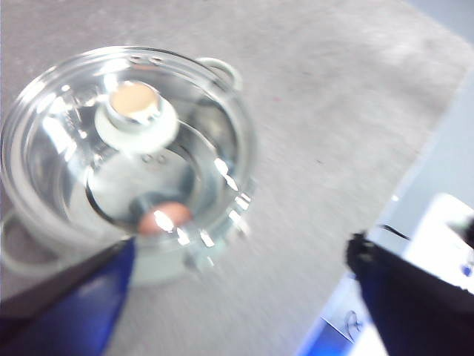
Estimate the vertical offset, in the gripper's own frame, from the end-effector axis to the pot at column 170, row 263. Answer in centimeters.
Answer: The TCP, moving up or down in the tool frame to center on the pot at column 170, row 263, needs to go 12.5 centimeters down.
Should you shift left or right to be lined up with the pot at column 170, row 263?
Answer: Hmm, left.
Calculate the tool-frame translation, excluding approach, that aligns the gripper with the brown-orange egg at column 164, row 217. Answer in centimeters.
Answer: You'd move 8.5 centimeters to the left and 9.7 centimeters down.
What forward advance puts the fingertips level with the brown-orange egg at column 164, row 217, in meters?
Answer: 0.214 meters ahead.
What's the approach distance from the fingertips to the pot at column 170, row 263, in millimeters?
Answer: 170 millimeters in the pointing direction.
